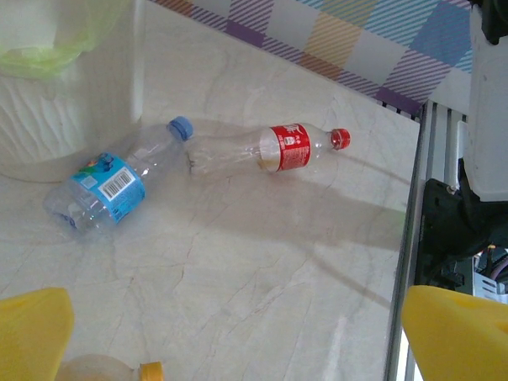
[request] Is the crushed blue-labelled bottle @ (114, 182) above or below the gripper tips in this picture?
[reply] Above
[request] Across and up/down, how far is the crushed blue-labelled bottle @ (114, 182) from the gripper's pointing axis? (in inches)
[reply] left: 4.8, down: 3.1
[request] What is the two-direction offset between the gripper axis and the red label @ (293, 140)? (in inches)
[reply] right: 3.1, down: 2.8
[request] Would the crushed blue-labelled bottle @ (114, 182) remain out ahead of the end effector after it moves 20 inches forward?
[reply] No
